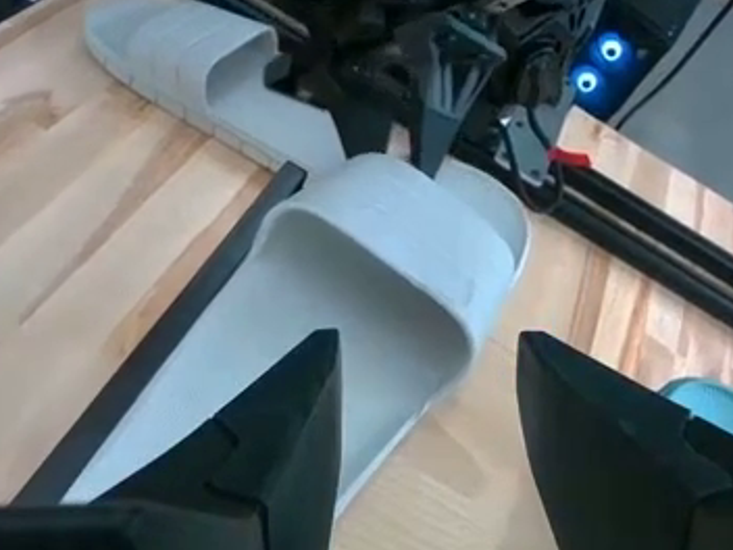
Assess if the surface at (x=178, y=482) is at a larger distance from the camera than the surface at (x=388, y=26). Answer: no
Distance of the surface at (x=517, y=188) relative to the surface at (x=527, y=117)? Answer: 6.9 centimetres
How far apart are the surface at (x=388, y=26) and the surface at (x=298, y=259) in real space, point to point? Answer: 14.4 centimetres
